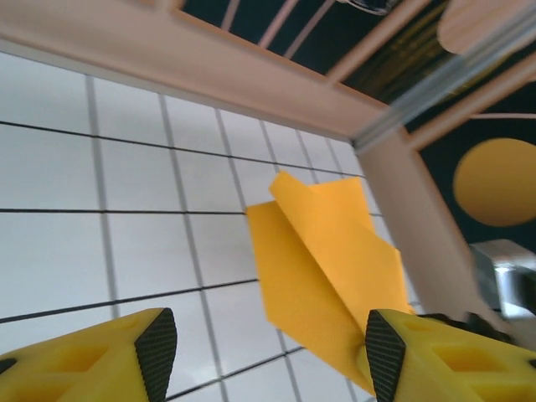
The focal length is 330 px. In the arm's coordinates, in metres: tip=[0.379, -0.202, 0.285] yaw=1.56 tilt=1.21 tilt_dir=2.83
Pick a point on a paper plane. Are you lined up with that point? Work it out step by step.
Paper plane: pixel (322, 268)
Going straight down, the gripper lands: below the image
Gap right in the image ~ 0.098 m
Gap up in the image ~ 0.072 m
Image right, in the arm's axes = (cos(yaw), sin(yaw)) = (cos(1.56), sin(1.56)) = (0.011, 1.000)
Image up, in the arm's axes = (-sin(yaw), cos(yaw)) = (-1.000, 0.011)
Move = gap right * image right + gap up * image up = 0.098 * (0.011, 1.000) + 0.072 * (-1.000, 0.011) = (-0.071, 0.099) m
Goal = tip + move = (0.379, -0.202) + (-0.071, 0.099) = (0.308, -0.103) m
Distance to move = sqrt((-0.071)**2 + 0.099**2) = 0.122 m
Lined up (within 0.02 m)? 0.122 >= 0.02, so no
